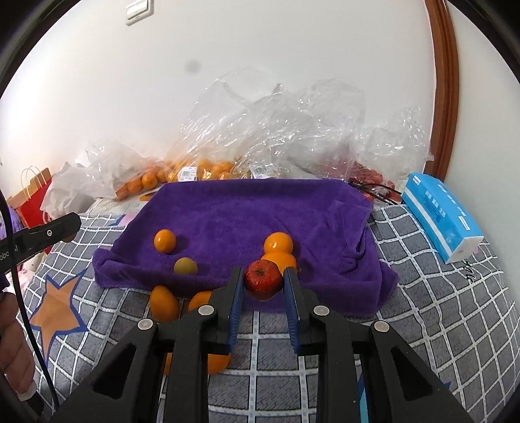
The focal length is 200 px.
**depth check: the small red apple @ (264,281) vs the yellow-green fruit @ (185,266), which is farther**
yellow-green fruit

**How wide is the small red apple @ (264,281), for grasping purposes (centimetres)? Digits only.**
2.1

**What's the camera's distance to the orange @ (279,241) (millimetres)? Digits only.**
217

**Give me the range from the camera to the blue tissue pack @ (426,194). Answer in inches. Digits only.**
9.1

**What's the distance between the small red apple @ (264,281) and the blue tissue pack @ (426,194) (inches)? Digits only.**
11.5

